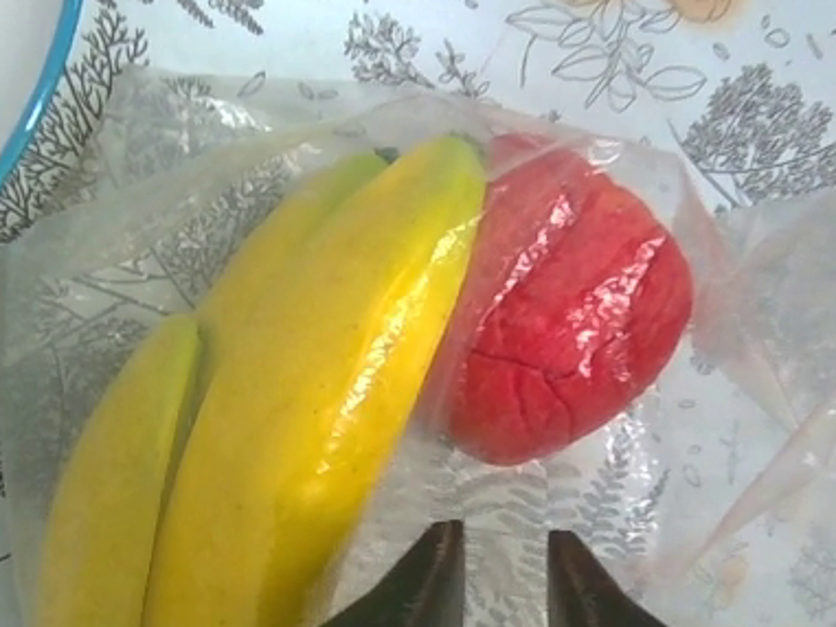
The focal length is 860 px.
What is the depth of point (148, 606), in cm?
12.9
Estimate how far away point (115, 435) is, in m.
0.135
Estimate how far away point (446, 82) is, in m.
0.205
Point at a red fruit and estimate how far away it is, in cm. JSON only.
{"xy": [580, 294], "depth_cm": 15.9}
